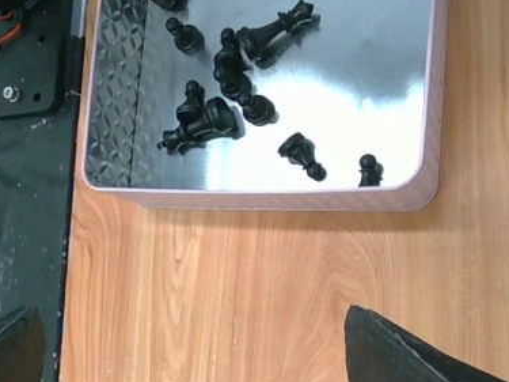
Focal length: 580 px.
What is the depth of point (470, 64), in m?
0.27
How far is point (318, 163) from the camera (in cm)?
29.1
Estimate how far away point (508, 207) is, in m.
0.26
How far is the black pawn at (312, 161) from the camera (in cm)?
28.5
